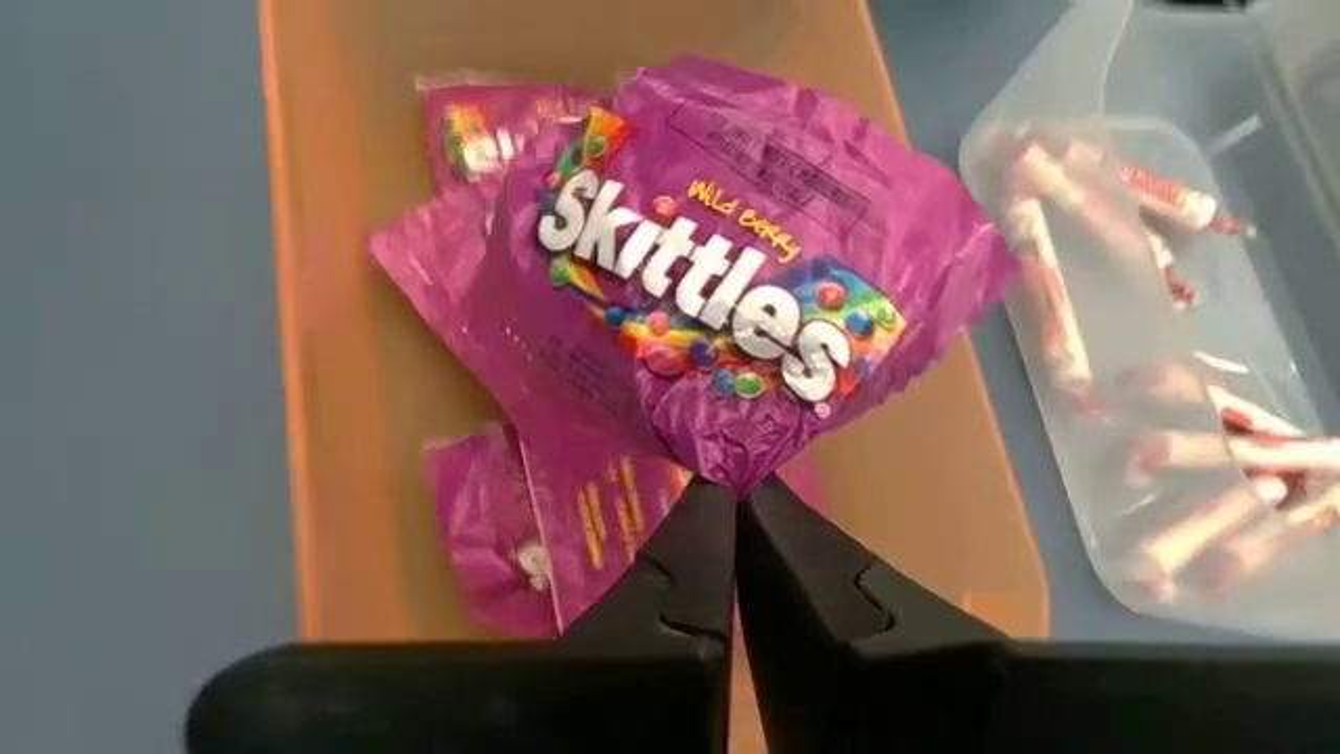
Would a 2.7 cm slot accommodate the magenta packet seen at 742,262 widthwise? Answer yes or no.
no
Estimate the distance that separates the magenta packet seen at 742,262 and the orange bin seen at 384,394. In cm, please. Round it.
Straight line: 11 cm.
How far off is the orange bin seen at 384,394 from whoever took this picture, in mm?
The orange bin seen at 384,394 sits about 166 mm away.
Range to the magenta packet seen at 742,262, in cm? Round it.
Looks like 10 cm.
